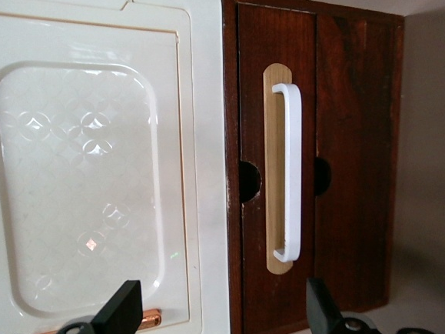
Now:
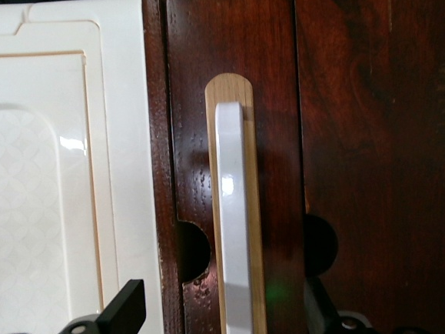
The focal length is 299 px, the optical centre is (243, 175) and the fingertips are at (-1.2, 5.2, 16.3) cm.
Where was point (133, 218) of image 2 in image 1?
[209, 159]
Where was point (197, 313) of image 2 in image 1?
[251, 222]
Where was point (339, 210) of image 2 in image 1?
[333, 155]
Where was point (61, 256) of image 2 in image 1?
[152, 188]
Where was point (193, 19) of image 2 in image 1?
[256, 22]
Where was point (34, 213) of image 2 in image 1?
[131, 155]
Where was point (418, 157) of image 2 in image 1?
[372, 125]
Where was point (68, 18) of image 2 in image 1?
[165, 4]
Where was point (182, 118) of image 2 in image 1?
[247, 90]
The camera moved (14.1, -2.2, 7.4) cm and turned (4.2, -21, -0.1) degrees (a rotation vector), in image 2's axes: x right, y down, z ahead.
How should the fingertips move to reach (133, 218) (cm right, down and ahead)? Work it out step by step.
Same point in image 1: (209, 159)
Lens distortion: small
Corrected for the turn = (209, 159) rotated by (-4.2, 21, 0.1) degrees = (320, 181)
Parallax in x = 320 − 133 = 187 px
Pixels from centre = 320 − 243 = 77 px
Depth = (focal length × move right − pixels from centre × move ahead) / parallax = (299 × 14.1 − 77 × 7.4) / 187 = (4215.9 − 569.8) / 187 = 3646.1 / 187 = 19.5 cm
Right of the camera = (x − centre x) × depth / focal length = (133 − 243) × 19.5 / 299 = -7.2 cm
Down from the camera = (y − centre y) × depth / focal length = (218 − 175) × 19.5 / 299 = 2.8 cm
From the fingertips = (right, down, depth) − fingertips = (-7.2, 2.8, 19.5) − (-1.2, 5.2, 16.3) = (-6.0, -2.4, 3.2) cm
Between the fingers? no
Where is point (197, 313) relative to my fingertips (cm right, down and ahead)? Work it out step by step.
Same point in image 1: (251, 222)
Lens distortion: small
Corrected for the turn = (251, 222) rotated by (-4.2, 21, 0.1) degrees = (368, 250)
Parallax in x = 368 − 197 = 171 px
Pixels from centre = 368 − 243 = 125 px
Depth = (focal length × move right − pixels from centre × move ahead) / parallax = (299 × 14.1 − 125 × 7.4) / 171 = (4215.9 − 925) / 171 = 3290.9 / 171 = 19.2 cm
Right of the camera = (x − centre x) × depth / focal length = (197 − 243) × 19.2 / 299 = -3.0 cm
Down from the camera = (y − centre y) × depth / focal length = (313 − 175) × 19.2 / 299 = 8.9 cm
From the fingertips = (right, down, depth) − fingertips = (-3.0, 8.9, 19.2) − (-1.2, 5.2, 16.3) = (-1.8, 3.7, 2.9) cm
Between the fingers? no
